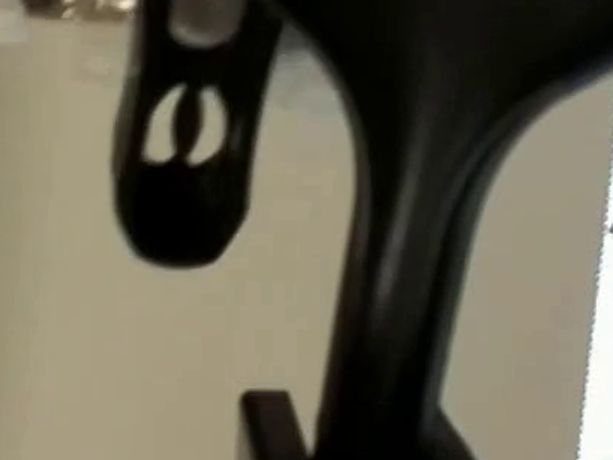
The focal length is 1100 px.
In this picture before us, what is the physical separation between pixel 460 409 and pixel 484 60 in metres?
0.701

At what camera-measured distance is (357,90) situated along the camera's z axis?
122 mm

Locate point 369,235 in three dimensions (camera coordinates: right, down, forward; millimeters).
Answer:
(7, 1, 128)

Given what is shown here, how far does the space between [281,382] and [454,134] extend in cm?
68.4

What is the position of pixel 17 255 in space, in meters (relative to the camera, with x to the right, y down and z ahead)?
(-0.215, 0.018, 0.801)

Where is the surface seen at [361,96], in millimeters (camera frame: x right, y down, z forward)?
(6, -14, 123)

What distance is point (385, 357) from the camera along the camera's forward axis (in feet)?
0.434

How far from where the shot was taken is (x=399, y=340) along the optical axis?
131mm

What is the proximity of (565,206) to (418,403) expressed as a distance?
68.4cm

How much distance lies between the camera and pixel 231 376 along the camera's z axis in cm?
79.6

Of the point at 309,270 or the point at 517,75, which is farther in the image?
the point at 309,270

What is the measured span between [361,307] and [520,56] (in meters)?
0.033

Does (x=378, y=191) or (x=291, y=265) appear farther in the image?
(x=291, y=265)

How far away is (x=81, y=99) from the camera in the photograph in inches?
31.57

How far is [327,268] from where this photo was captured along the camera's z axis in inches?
31.29

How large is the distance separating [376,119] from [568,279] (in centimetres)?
69.9

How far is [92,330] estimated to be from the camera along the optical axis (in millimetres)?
799

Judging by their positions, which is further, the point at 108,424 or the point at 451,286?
the point at 108,424

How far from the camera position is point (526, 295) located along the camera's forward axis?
79.9 centimetres

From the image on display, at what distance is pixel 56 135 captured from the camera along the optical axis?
802mm

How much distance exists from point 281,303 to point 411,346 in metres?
0.665
